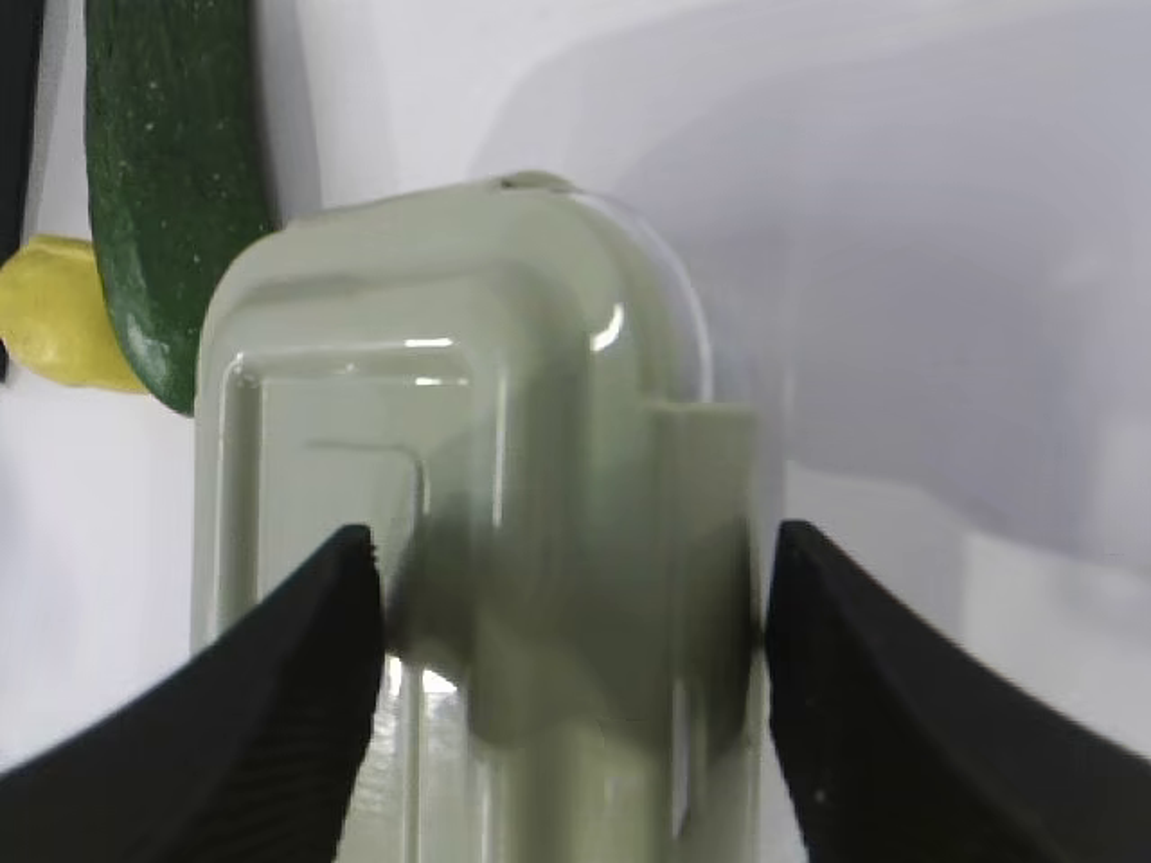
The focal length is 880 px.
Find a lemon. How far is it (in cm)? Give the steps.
Location: (58, 333)
Edge pixels: (28, 243), (80, 383)
Size in the image = √((80 - 28)² + (383 - 243)²) = 149 px
Physical size ≈ 4.5 cm
Depth = focal length · physical size / size in the image = 880 · 4.5 / 149 = 26.6 cm
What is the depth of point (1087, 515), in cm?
12.4
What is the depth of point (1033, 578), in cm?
12.8
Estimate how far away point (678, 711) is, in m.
0.104
